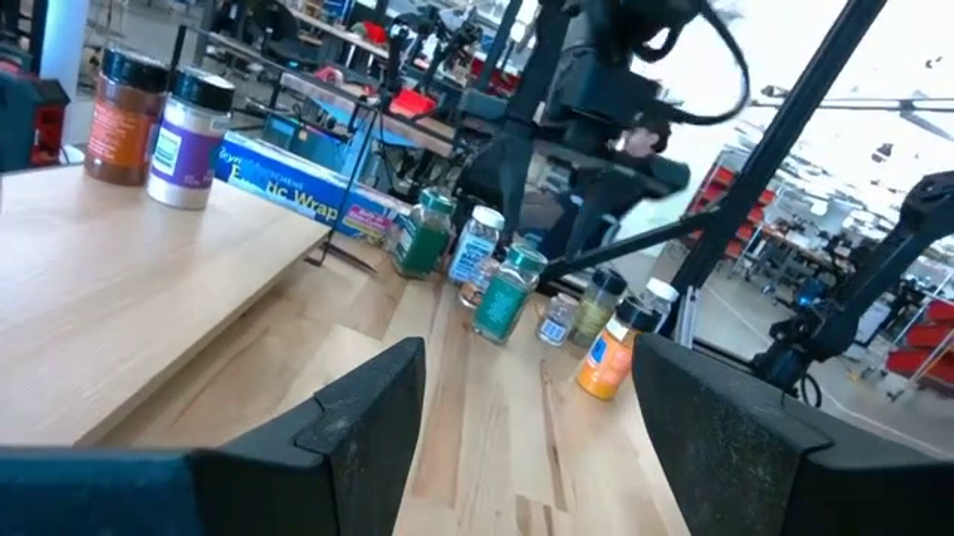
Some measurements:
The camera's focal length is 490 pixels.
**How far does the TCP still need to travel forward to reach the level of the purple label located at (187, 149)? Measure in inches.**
about 12.0 inches

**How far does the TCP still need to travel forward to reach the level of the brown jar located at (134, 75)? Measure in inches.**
about 12.0 inches

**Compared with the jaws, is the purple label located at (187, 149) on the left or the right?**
left

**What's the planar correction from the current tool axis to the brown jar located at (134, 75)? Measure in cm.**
28.0 centimetres to the left; 7.3 centimetres up

